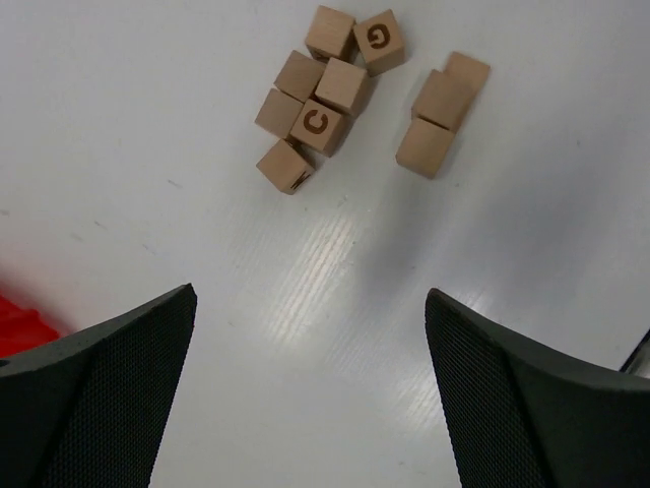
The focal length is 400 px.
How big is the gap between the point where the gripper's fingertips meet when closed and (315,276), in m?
0.182

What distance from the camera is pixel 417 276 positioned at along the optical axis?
0.313m

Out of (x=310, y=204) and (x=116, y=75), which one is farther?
(x=116, y=75)

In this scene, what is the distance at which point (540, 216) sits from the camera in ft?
0.960

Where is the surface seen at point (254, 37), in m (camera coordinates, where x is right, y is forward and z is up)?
(-0.058, 0.334, 0.177)

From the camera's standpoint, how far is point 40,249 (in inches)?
15.33

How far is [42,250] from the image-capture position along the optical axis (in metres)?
0.389

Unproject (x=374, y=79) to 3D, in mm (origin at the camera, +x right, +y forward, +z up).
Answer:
(40, 314, 132)

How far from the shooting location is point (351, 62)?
0.316m

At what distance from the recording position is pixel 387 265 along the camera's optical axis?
31.8 cm

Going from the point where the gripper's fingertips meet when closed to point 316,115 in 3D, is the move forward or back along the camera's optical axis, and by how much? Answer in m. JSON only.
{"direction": "forward", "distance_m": 0.146}

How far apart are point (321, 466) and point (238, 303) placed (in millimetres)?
156

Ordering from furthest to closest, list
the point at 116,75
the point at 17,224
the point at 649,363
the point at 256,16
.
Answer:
the point at 17,224 → the point at 116,75 → the point at 256,16 → the point at 649,363

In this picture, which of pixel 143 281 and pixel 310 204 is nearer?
pixel 310 204

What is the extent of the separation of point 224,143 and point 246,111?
1.31 inches

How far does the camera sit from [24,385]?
0.066m

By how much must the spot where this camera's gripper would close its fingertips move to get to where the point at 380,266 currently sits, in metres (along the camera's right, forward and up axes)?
(0.051, 0.170, 0.001)

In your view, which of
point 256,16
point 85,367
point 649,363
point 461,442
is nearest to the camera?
point 85,367

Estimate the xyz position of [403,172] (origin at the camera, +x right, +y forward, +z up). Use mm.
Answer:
(63, 312, 58)

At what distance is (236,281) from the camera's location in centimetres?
34.6

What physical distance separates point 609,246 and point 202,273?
1.057 ft

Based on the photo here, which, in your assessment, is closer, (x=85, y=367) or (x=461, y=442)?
(x=85, y=367)

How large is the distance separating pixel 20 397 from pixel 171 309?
6.2 cm

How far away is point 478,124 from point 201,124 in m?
0.230

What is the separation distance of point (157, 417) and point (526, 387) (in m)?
0.101

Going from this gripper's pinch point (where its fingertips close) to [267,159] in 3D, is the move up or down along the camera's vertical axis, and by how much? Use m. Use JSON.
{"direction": "up", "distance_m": 0.085}

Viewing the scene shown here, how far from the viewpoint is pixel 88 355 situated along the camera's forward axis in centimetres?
8.4
